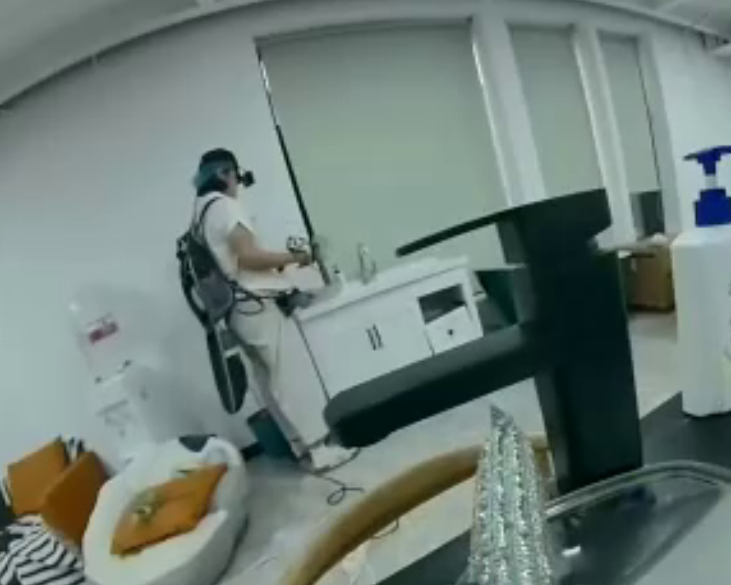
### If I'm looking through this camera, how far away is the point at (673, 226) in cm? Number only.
310

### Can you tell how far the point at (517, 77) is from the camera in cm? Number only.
272

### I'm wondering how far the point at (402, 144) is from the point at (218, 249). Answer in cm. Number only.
147

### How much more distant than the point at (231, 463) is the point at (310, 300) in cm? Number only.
37

